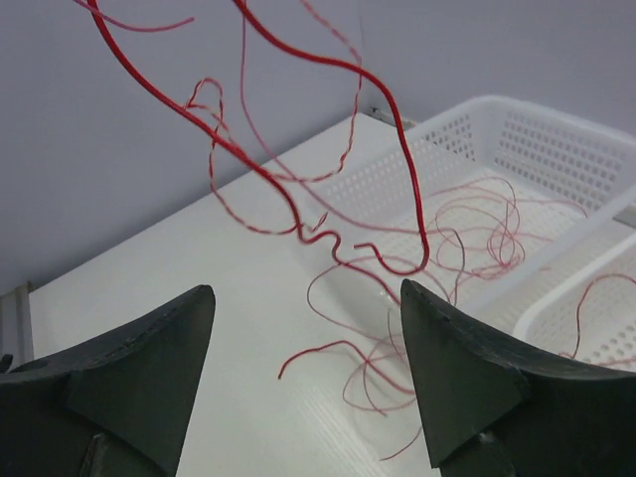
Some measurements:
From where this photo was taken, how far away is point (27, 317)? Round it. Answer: Roughly 0.59 m.
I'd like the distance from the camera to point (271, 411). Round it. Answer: Roughly 0.40 m.
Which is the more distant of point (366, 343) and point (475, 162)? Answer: Point (475, 162).
